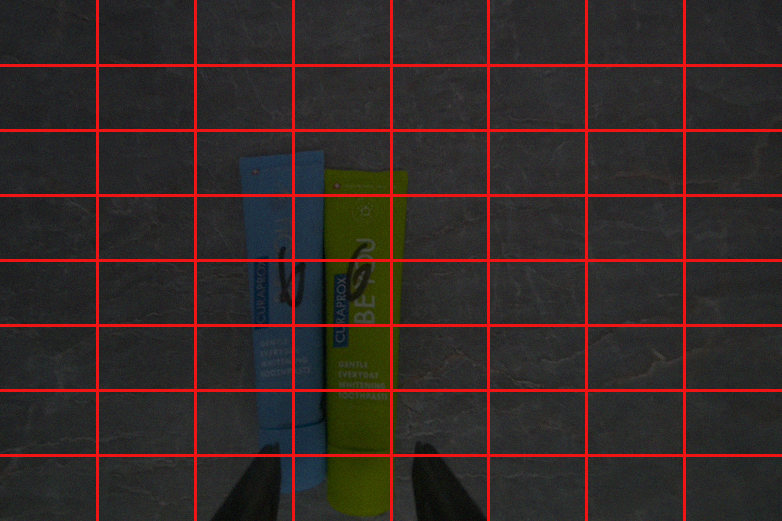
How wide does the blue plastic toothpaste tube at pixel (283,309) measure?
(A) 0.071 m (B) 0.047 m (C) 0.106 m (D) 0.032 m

(D) 0.032 m

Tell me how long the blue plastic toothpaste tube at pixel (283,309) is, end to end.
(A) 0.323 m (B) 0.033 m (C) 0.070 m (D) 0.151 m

(D) 0.151 m

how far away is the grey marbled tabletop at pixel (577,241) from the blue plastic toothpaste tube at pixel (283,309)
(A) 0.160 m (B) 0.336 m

(A) 0.160 m

